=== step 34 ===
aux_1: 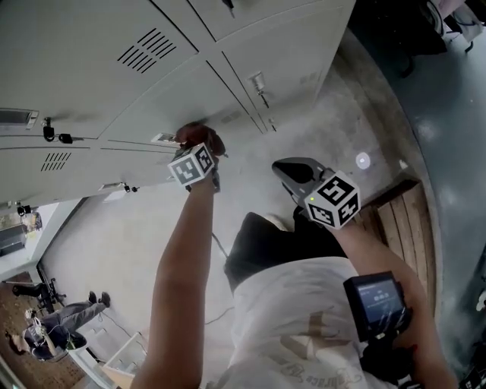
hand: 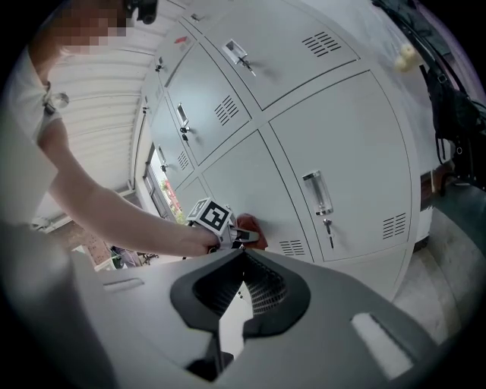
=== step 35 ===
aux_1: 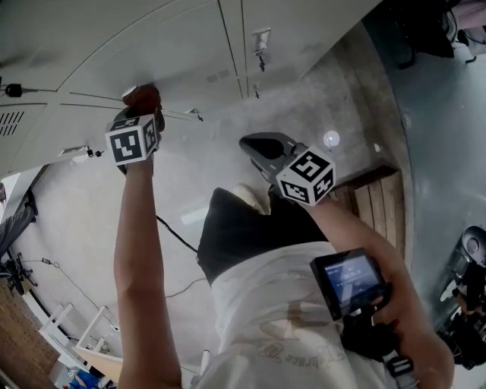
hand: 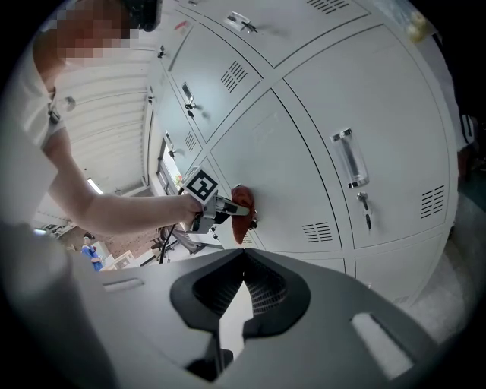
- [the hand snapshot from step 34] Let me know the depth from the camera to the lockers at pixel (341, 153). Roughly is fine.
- 18cm
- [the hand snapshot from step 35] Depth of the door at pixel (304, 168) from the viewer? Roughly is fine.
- 21cm
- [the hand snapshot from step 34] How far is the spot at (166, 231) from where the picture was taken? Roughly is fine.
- 19cm
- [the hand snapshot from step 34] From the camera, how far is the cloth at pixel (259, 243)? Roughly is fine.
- 33cm
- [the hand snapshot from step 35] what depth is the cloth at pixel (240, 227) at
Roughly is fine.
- 34cm
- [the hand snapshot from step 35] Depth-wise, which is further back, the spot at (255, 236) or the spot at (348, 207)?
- the spot at (255, 236)
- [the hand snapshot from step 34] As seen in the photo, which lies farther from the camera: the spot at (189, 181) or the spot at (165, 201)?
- the spot at (165, 201)
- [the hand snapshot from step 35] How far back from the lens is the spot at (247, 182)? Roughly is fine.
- 32cm
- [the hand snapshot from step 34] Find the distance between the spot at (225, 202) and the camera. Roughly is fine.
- 39cm
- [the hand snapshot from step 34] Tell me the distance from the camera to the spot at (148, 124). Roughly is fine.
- 53cm
